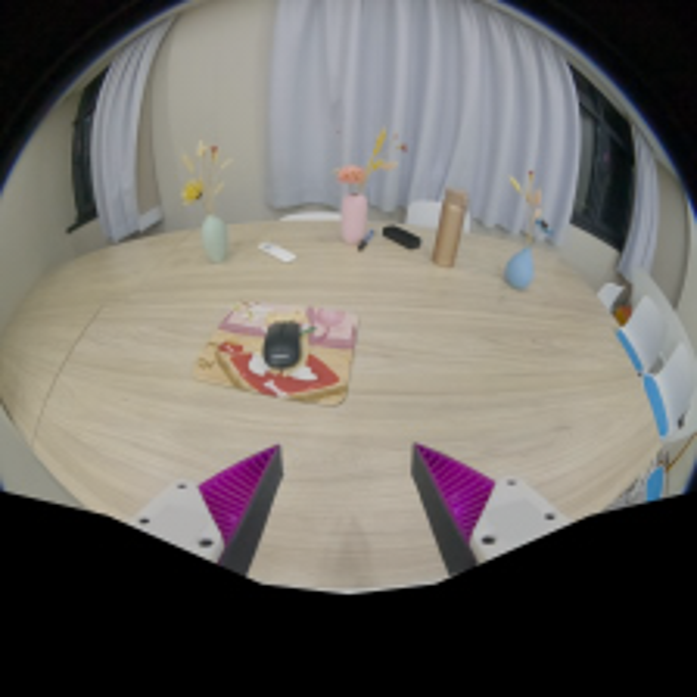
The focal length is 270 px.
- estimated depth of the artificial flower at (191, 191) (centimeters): 48.9
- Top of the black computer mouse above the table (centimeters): 3.6
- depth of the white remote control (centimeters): 68.3
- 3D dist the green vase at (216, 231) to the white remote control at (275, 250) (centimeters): 17.2
